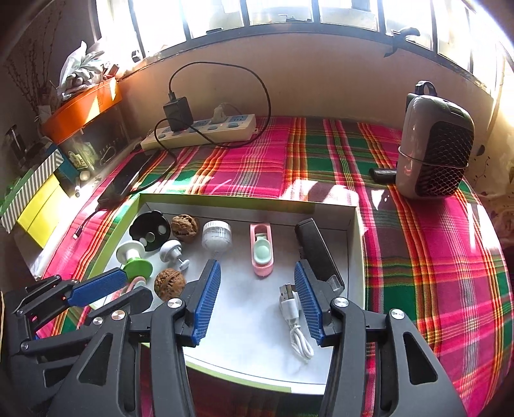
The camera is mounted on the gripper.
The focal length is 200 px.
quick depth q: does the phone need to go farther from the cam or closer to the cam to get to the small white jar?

closer

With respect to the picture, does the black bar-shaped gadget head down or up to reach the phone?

up

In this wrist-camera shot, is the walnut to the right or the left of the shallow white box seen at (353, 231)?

left

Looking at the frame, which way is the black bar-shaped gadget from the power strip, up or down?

down

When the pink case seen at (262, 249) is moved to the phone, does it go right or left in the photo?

left

